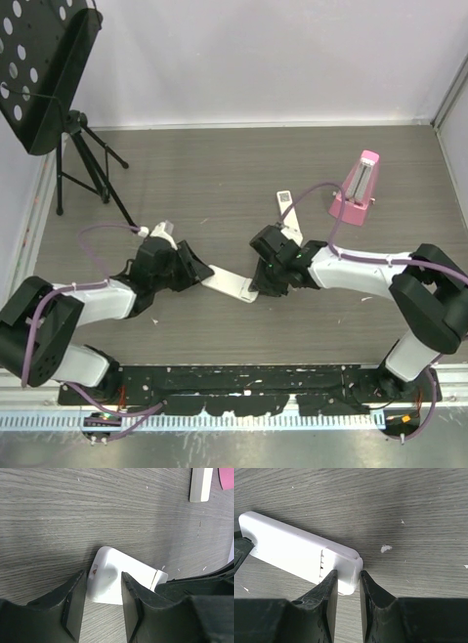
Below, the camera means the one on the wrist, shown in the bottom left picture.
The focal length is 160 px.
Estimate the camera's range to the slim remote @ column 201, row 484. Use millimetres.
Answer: 261 mm
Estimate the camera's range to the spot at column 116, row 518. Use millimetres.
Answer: 169 mm
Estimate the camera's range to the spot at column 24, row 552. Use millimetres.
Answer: 109 mm
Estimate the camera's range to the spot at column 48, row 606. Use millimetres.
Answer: 67 mm
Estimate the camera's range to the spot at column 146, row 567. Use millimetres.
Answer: 198 mm
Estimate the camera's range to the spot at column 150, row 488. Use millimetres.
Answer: 200 mm
